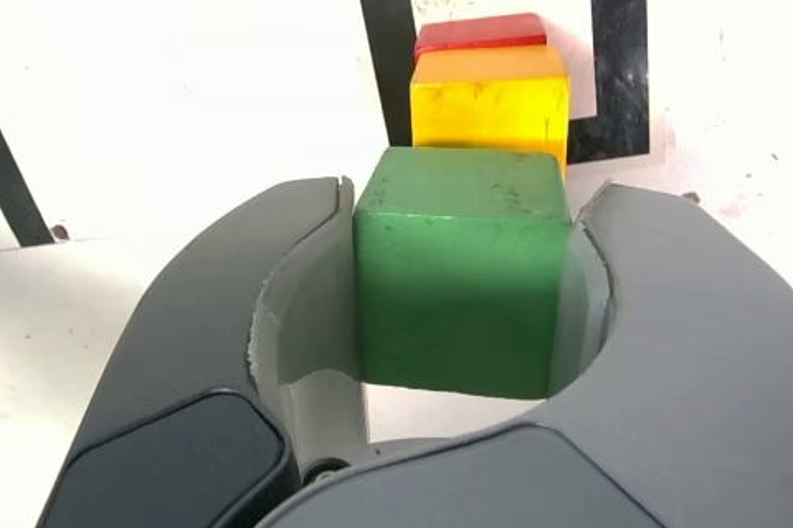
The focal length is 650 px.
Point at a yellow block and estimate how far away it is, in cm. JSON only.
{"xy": [489, 98], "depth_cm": 16.2}
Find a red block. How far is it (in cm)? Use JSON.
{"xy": [508, 30], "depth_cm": 20.5}
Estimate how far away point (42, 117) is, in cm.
27.8
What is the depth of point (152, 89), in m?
0.264
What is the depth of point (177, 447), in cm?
6.9
